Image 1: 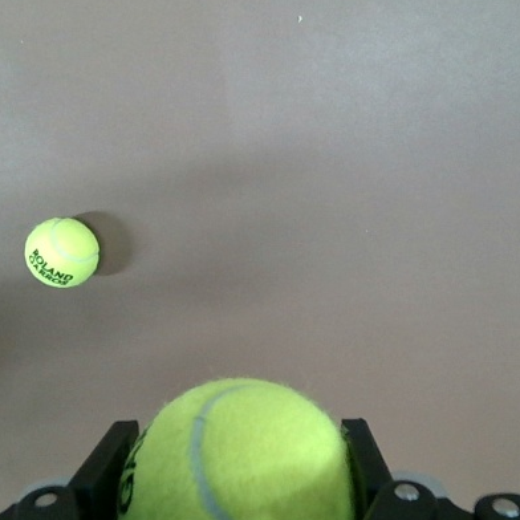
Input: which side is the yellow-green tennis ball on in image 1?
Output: left
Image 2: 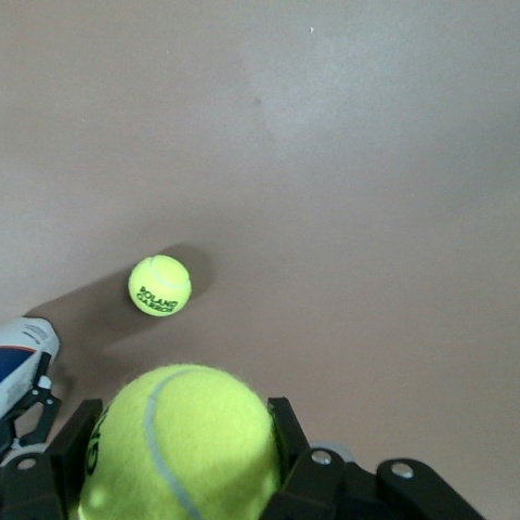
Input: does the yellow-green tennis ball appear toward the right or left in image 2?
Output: left
